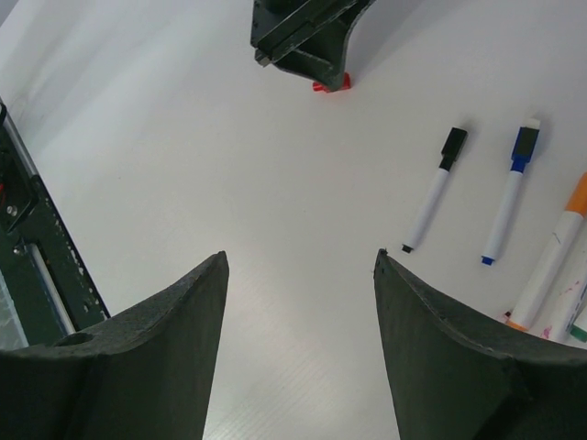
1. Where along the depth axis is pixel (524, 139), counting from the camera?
around 279 millimeters
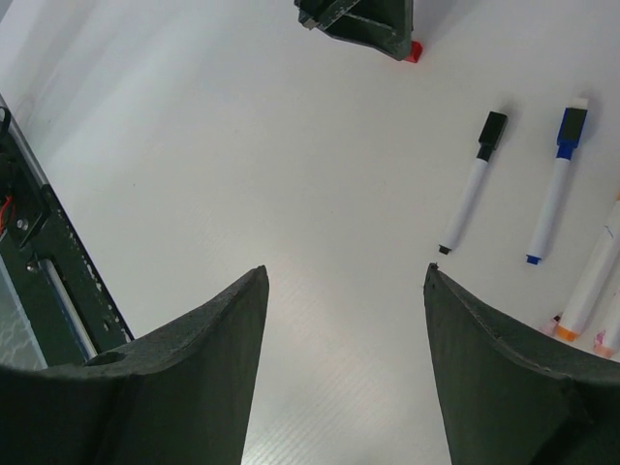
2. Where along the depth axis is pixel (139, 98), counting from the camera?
around 488 millimeters
